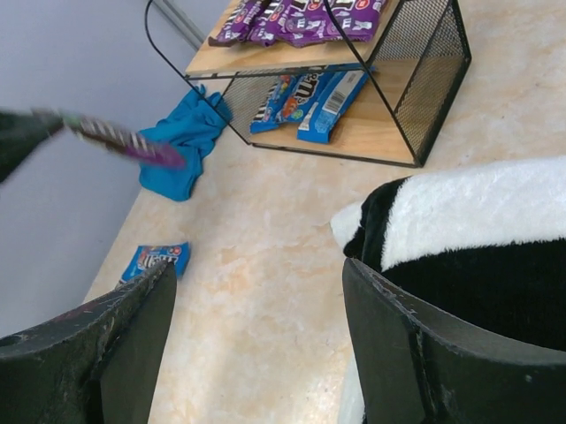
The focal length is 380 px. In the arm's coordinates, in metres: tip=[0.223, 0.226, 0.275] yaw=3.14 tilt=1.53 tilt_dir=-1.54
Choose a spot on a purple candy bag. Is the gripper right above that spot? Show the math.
Purple candy bag: at (233, 34)
Spot straight below the gripper: (440, 393)
Gap right in the picture ~ -0.079 m
Gap up in the picture ~ 0.350 m
Picture right, in the arm's axes = (cos(yaw), sin(yaw)) = (cos(3.14), sin(3.14)) = (-1.000, 0.002)
Picture up, in the arm's axes = (-sin(yaw), cos(yaw)) = (-0.002, -1.000)
Move = gap right * picture right + gap up * picture up = -0.079 * (-1.000, 0.002) + 0.350 * (-0.002, -1.000) = (0.078, -0.350) m
New position = tip + move = (0.223, 0.226) + (0.078, -0.350) = (0.301, -0.124) m
Length of the move = sqrt(0.078**2 + (-0.350)**2) = 0.359 m
Lined up (within 0.02 m)? 0.359 >= 0.02, so no
